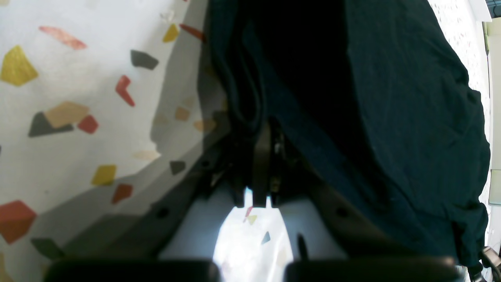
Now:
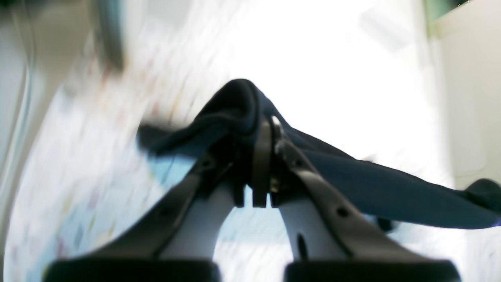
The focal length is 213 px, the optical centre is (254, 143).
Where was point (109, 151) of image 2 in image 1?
out of view
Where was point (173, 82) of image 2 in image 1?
out of view
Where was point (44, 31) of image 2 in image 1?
out of view
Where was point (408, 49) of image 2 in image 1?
out of view
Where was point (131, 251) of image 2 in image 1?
on the gripper
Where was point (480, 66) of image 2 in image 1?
out of view
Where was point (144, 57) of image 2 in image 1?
out of view
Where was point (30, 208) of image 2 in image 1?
out of view
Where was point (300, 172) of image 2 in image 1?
on the gripper
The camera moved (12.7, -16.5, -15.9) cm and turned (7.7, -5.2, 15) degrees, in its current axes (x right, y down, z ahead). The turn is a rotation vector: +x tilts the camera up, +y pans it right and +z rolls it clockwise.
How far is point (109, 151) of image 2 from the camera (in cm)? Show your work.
In image 1: out of view, so can't triangulate
Depth by eye ≈ 28.7 cm
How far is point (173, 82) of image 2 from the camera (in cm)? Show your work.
In image 1: out of view, so can't triangulate
Depth by eye ≈ 35.0 cm
